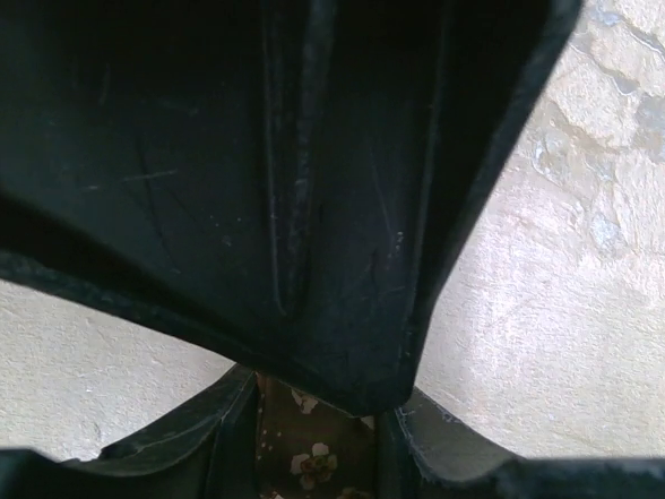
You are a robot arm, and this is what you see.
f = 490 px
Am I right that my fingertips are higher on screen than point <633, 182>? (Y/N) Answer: N
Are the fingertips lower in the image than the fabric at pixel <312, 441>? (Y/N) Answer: N
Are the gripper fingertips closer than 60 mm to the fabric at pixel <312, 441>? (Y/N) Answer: Y
